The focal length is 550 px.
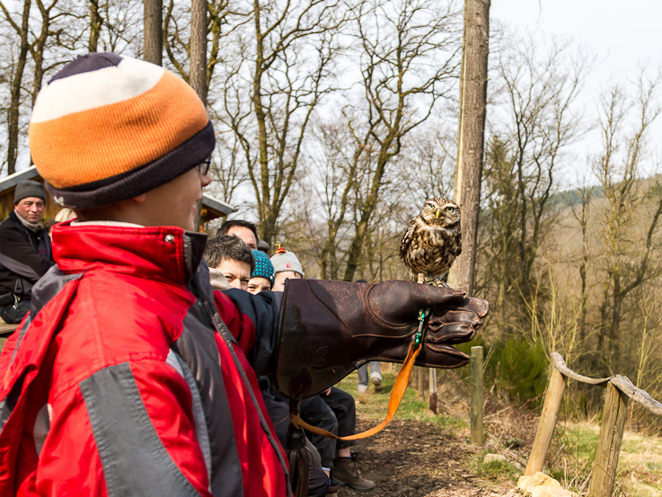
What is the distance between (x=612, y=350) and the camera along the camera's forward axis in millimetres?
15368

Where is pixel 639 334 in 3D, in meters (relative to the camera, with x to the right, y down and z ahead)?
(8.13, 2.28, 14.42)

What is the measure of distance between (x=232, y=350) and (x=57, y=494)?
1.08ft

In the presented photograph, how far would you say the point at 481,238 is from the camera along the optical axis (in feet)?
55.9

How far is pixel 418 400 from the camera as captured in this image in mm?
8288

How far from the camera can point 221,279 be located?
2346 millimetres

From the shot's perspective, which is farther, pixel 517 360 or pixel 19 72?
pixel 19 72

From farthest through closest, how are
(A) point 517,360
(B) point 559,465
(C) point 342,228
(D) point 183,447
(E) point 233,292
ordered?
(C) point 342,228 → (A) point 517,360 → (B) point 559,465 → (E) point 233,292 → (D) point 183,447

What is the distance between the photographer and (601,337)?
15986mm

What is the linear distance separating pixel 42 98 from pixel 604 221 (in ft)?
58.7

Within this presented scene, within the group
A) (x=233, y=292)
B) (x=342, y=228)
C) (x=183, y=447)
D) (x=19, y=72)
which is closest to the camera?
(x=183, y=447)

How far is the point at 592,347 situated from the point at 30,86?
1751cm

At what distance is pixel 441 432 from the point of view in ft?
20.1

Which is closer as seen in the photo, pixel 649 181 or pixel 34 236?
pixel 34 236

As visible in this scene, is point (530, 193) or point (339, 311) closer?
point (339, 311)

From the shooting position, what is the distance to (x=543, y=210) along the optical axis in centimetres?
1734

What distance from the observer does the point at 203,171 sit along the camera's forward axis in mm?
1024

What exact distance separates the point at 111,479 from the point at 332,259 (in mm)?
16240

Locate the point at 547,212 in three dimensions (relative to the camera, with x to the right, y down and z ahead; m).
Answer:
(6.88, -1.14, 17.39)

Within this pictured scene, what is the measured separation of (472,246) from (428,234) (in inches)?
63.2

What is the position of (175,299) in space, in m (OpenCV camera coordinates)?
(-0.26, 0.09, 0.91)

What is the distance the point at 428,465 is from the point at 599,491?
1563mm

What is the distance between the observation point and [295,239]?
55.1 ft
